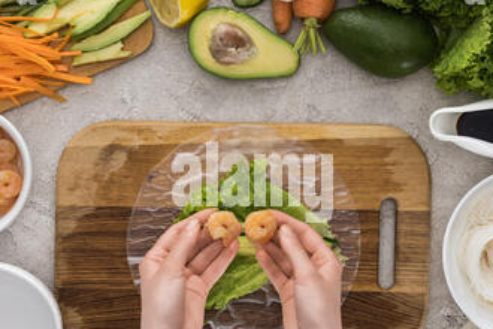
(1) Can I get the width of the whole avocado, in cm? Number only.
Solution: 6.2
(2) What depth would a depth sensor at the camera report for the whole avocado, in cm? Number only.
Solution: 80.9
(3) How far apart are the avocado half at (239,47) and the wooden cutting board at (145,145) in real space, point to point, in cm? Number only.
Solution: 13.2
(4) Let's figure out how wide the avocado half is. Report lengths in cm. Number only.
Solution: 6.3
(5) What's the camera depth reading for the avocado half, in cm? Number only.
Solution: 82.7
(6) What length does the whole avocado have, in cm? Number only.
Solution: 11.0
